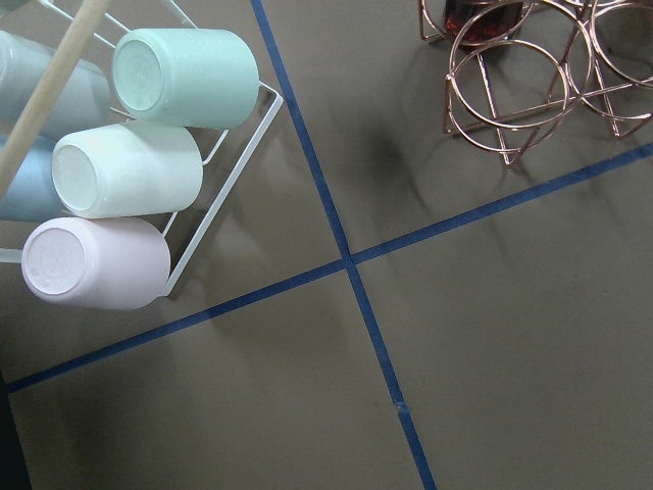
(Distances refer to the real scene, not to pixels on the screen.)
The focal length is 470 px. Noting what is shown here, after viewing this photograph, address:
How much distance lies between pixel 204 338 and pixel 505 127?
1.077 ft

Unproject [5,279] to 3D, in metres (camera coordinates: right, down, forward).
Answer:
(-0.349, 0.034, 0.514)

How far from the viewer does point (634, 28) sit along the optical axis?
1.280 feet

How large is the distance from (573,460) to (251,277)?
1.035 ft

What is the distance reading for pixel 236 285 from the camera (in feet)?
1.494

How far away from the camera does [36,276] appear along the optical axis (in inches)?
12.22

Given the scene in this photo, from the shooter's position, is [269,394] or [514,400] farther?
[269,394]

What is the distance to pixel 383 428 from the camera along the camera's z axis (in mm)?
417

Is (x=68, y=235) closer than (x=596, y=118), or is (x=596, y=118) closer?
(x=68, y=235)

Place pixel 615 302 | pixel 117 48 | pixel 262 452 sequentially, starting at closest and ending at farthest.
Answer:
pixel 117 48, pixel 615 302, pixel 262 452

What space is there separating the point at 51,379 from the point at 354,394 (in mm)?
320

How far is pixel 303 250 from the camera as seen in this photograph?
1.452ft

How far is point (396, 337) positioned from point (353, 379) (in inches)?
2.14

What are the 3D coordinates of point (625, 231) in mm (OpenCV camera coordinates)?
(242, -13, 384)

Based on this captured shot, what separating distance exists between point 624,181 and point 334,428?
0.323 metres

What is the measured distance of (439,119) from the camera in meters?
0.423

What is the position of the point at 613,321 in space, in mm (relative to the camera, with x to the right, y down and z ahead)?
(231, 59, 382)

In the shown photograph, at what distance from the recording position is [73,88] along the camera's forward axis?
14.82 inches

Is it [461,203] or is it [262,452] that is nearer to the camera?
[461,203]

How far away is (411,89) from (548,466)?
34.0 cm

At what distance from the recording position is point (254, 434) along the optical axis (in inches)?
17.43

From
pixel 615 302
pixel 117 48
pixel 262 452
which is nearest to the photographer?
pixel 117 48

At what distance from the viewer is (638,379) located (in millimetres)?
375
